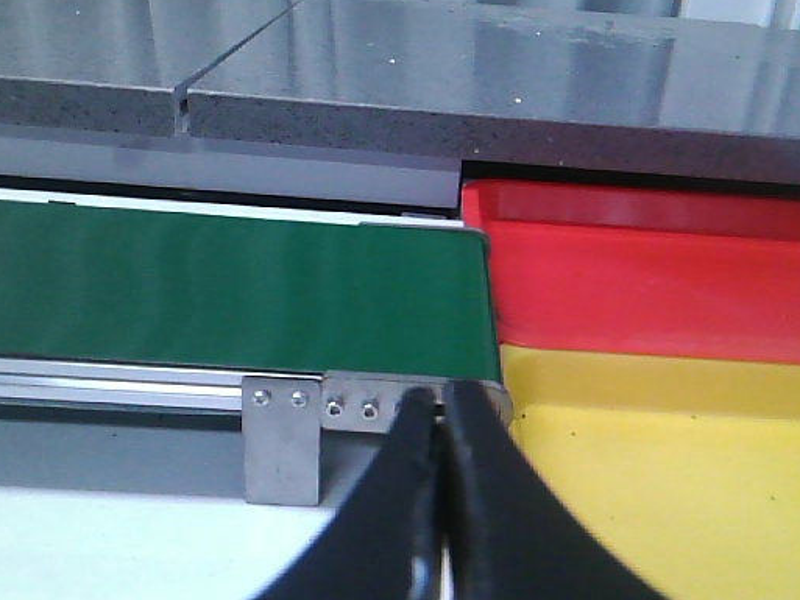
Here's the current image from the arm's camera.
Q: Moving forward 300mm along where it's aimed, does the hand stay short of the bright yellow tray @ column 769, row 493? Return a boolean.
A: False
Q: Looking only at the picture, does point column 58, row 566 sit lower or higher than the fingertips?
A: Lower.
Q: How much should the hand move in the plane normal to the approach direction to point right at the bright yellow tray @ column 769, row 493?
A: Right: 155mm, then down: 175mm.
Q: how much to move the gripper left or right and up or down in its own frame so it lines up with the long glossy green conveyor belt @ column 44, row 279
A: Left: 195mm, then down: 81mm.
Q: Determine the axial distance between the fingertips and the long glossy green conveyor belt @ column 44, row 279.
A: 244mm.
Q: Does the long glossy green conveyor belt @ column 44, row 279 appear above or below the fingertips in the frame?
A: Above.
